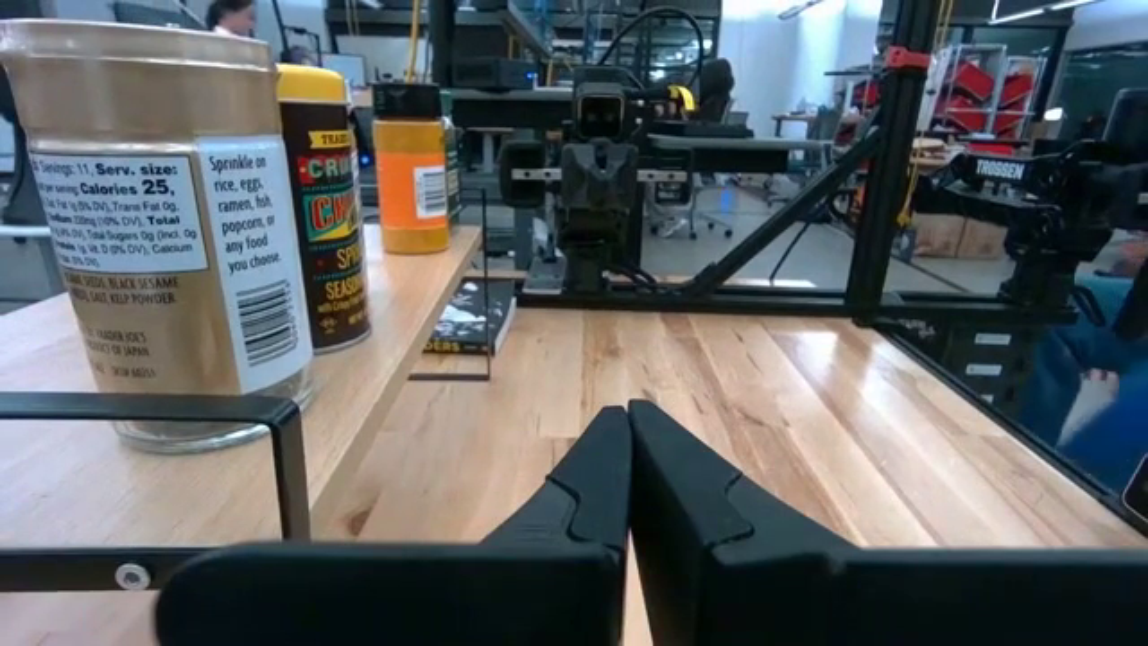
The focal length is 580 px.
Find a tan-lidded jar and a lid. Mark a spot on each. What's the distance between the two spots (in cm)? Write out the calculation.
Tan-lidded jar: at (146, 99), depth ≈ 14.1 cm
Lid: at (404, 99), depth ≈ 38.5 cm
Difference across the image ≈ 9.7 cm
Depth difference = 38.5 − 14.1 = 24.4 cm
Distance = √(difference across the image² + depth difference²) = √(9.7² + 24.4²) = 26.3 cm
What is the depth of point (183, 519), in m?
0.144
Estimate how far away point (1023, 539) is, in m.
0.365
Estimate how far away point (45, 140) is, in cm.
14.2
